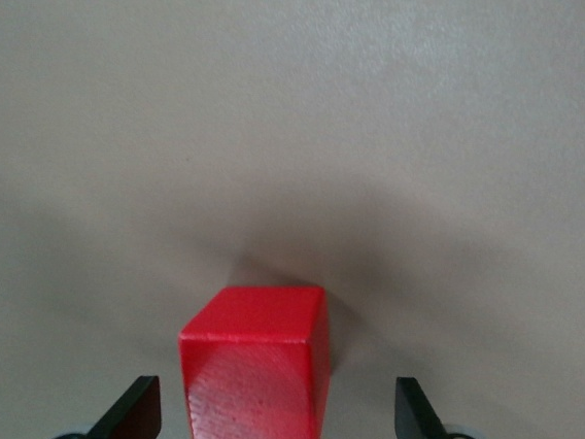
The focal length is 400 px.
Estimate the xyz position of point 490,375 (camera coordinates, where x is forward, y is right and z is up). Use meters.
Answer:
(0.171, 0.088, -0.069)

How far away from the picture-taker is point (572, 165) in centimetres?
14.9

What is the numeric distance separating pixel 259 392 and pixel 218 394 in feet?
0.048

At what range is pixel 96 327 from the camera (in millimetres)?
199

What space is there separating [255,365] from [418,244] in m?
0.082

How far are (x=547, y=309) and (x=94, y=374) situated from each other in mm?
219

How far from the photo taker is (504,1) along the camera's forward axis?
0.142 meters

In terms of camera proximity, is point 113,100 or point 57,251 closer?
point 113,100

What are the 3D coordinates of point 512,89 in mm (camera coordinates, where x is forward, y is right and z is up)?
(147, 82, 49)

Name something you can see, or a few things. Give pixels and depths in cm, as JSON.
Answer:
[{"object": "red block", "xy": [256, 379], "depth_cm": 13.3}]

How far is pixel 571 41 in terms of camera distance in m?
0.141

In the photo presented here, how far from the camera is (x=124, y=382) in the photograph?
204mm

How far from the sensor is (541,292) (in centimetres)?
16.0

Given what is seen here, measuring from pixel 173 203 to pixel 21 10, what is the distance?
0.331 feet

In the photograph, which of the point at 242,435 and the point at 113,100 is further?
the point at 113,100

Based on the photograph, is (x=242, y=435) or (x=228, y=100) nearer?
(x=242, y=435)

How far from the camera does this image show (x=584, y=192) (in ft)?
0.492

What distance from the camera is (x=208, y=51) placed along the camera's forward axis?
0.536 feet
